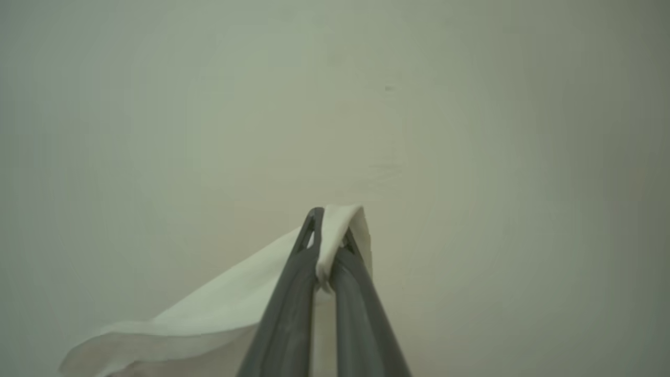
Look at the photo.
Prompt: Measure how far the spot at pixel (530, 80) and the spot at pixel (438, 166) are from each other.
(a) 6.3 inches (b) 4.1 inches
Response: (a) 6.3 inches

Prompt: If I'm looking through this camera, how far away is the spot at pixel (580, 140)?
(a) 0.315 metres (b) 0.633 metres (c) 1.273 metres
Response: (a) 0.315 metres

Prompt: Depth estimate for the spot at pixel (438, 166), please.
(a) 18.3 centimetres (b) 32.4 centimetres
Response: (b) 32.4 centimetres

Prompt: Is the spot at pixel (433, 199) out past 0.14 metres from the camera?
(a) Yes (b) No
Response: (a) Yes

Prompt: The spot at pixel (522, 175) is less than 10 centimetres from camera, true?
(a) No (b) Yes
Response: (a) No

